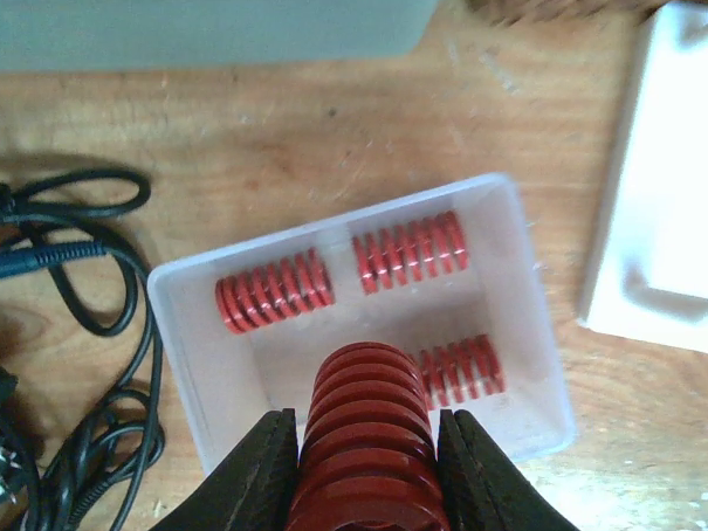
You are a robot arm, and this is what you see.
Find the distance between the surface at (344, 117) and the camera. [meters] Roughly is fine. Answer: 0.24 m.
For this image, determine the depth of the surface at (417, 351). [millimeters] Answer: 243 mm.
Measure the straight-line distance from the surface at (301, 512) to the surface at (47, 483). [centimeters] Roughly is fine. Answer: 24 cm.
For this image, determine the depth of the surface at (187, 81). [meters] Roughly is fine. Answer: 0.24 m.
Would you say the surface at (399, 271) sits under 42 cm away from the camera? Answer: Yes.
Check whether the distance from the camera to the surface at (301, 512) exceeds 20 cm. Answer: No.
